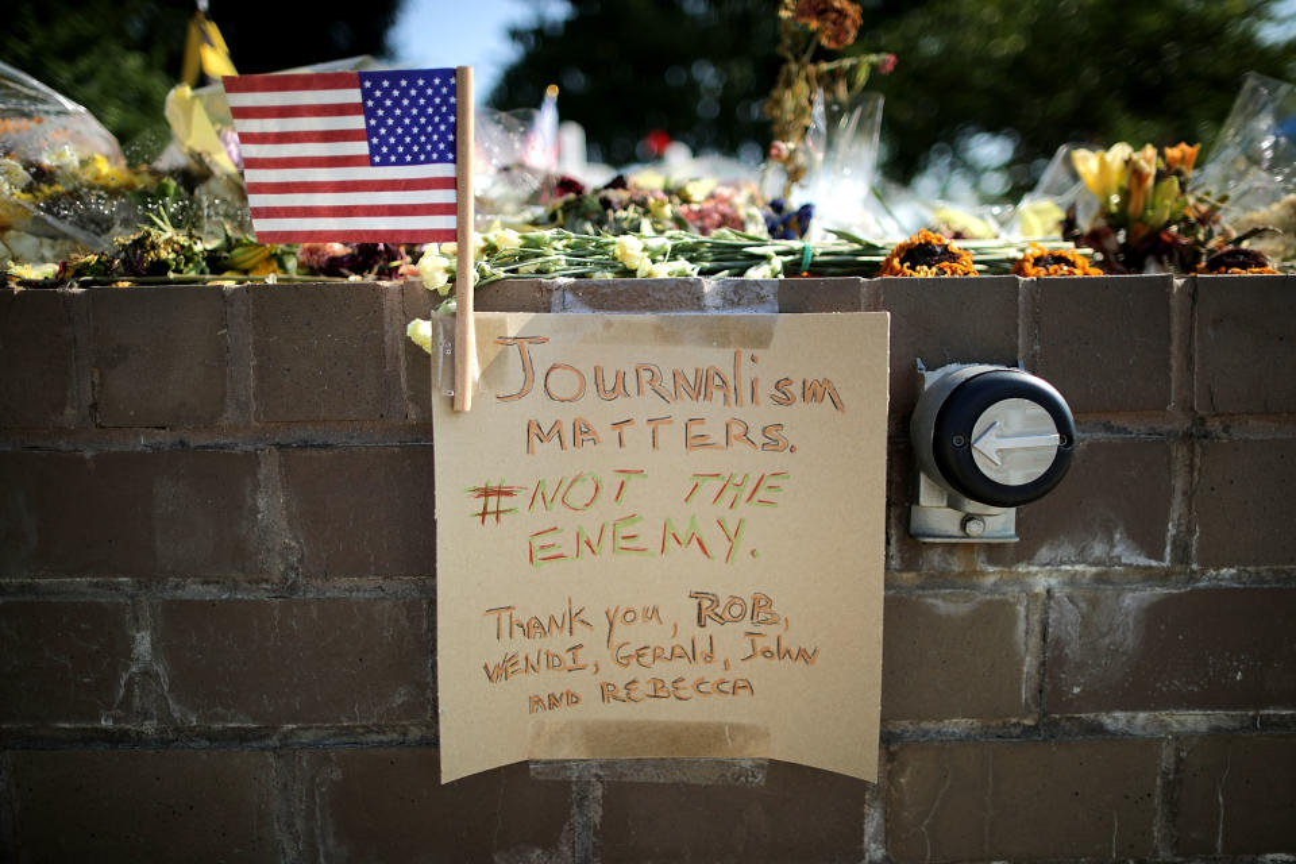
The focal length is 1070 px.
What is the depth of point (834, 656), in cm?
75.8
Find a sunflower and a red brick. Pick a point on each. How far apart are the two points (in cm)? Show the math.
Sunflower: at (928, 257), depth ~ 78.3 cm
Red brick: at (296, 662), depth ~ 77.1 cm
Offset across the image ~ 54.4 cm
Depth offset = 78.3 - 77.1 = 1.2 cm
Distance = sqrt(offset across the image**2 + depth offset**2) = sqrt(54.4**2 + 1.2**2) = 54.4 cm
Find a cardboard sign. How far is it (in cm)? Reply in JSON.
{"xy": [664, 540], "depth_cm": 74.6}
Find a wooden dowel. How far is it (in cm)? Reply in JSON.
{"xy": [465, 245], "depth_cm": 68.5}
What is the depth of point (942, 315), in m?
0.758
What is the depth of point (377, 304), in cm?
74.9
